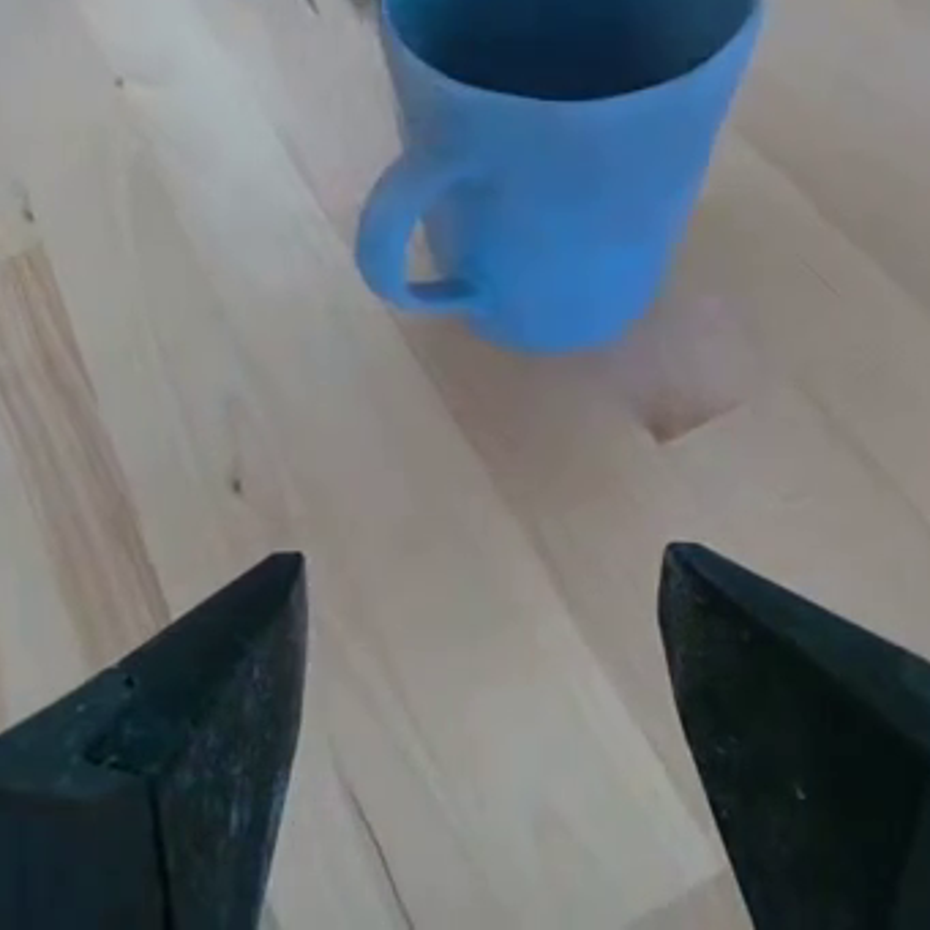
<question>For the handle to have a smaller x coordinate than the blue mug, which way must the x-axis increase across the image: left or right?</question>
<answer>right</answer>
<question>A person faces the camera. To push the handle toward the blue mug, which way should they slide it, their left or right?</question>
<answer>left</answer>
